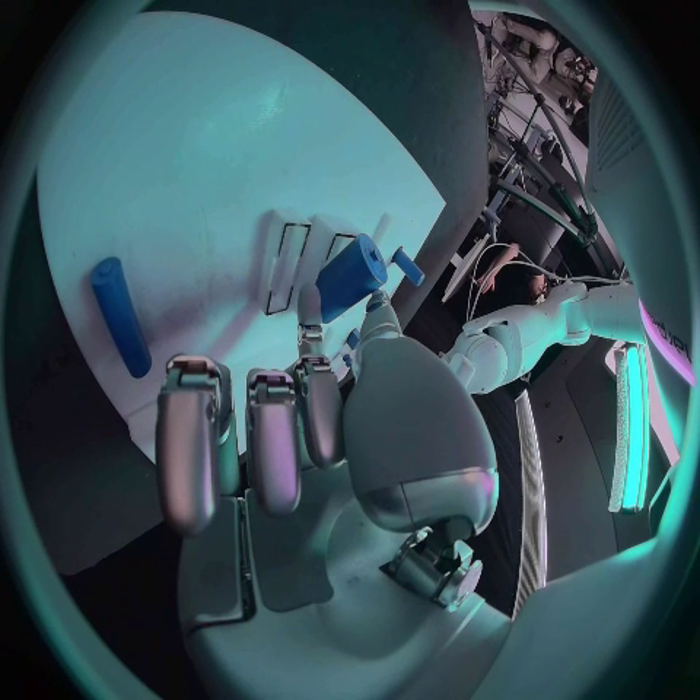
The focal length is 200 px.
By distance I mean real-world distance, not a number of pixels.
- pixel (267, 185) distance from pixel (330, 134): 4.3 cm
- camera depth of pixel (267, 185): 8.2 cm
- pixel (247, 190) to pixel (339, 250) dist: 6.7 cm
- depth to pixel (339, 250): 12.6 cm
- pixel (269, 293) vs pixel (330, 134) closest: pixel (330, 134)
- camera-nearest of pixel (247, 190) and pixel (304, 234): pixel (247, 190)
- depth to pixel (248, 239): 9.5 cm
